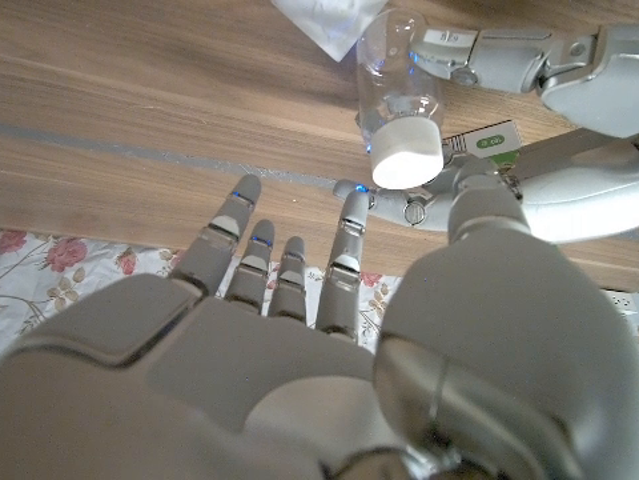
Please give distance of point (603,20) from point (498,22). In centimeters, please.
7.9cm
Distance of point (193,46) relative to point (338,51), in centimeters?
13.1cm
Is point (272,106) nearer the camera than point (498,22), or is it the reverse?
point (498,22)
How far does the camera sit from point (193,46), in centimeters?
24.9cm
